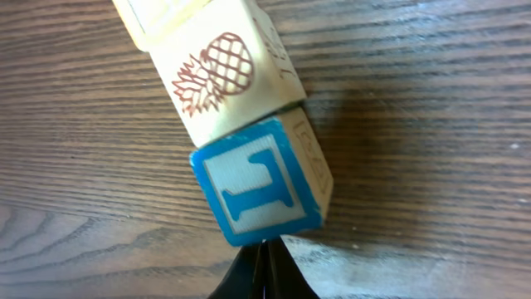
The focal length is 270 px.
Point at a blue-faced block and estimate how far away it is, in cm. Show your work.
Location: (262, 171)
Edge pixels: (243, 128), (289, 233)
Span in pixels = √((289 - 243)² + (233 - 128)²) = 115 px
Actual span ≈ 3.0 cm
Distance from the camera = focal length · actual span / span in pixels = 270 · 3.0 / 115 = 7.0 cm
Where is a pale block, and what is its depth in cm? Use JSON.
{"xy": [224, 65], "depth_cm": 6.7}
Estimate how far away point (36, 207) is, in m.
0.15
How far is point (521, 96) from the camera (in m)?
0.07
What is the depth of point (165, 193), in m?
0.12
